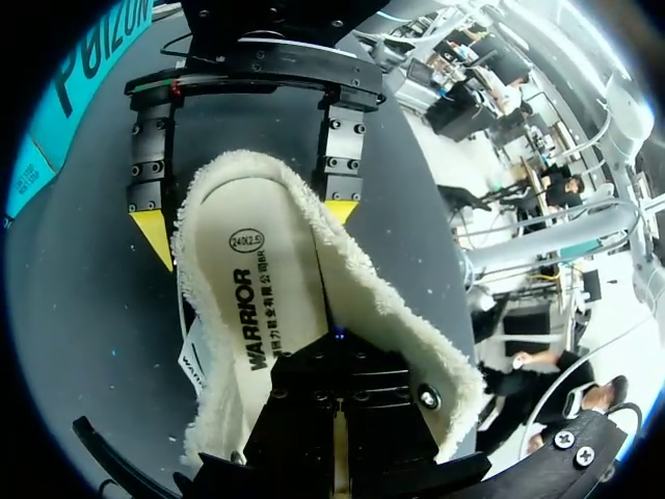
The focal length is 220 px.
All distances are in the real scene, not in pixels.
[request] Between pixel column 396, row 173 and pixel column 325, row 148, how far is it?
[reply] About 12.8 centimetres, straight-line.
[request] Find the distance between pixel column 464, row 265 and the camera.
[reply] It's about 84.4 centimetres away.
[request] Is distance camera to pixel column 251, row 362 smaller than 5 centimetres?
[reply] No.
